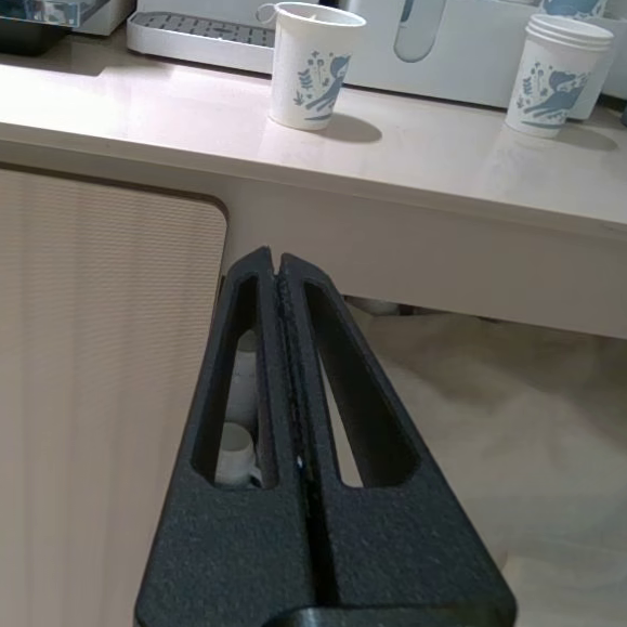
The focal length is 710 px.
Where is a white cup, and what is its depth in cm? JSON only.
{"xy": [317, 29], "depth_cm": 54.1}
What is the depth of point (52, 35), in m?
0.663
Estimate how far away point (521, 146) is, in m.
0.651
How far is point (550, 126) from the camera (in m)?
0.679
